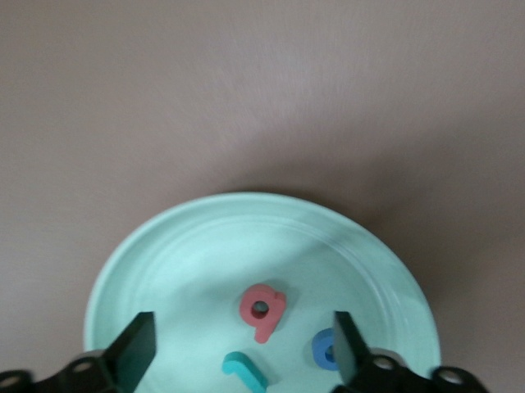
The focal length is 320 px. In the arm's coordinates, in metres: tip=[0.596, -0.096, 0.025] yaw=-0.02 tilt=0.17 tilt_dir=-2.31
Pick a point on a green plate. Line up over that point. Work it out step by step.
Green plate: pixel (184, 268)
Going straight down, the gripper lands at: (251, 299)
Offset right in the image ≈ -0.039 m
Offset up in the image ≈ 0.017 m
Image right, in the arm's axes = (cos(yaw), sin(yaw)) = (cos(-0.02), sin(-0.02)) = (1.000, -0.020)
Image up, in the arm's axes = (-sin(yaw), cos(yaw)) = (0.020, 1.000)
Move = offset right * image right + offset up * image up = -0.039 * (1.000, -0.020) + 0.017 * (0.020, 1.000) = (-0.039, 0.018) m
Target = tip + move = (0.596, -0.096) + (-0.039, 0.018) = (0.557, -0.078) m
Distance to move = sqrt((-0.039)^2 + 0.018^2) = 0.043 m
Lined up already (within 0.02 m)? 0.043 >= 0.02, so no
